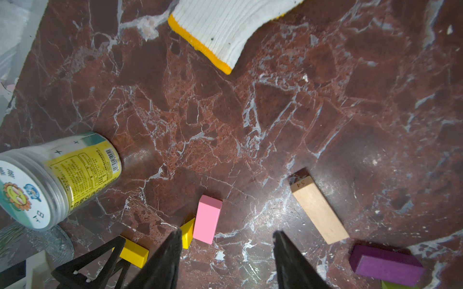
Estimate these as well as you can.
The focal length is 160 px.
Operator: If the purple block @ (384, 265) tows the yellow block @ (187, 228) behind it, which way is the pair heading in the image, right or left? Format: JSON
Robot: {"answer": "right"}
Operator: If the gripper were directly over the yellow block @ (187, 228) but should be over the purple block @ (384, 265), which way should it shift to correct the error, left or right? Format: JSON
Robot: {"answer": "right"}
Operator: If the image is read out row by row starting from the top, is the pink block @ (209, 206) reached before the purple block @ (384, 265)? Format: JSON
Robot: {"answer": "yes"}
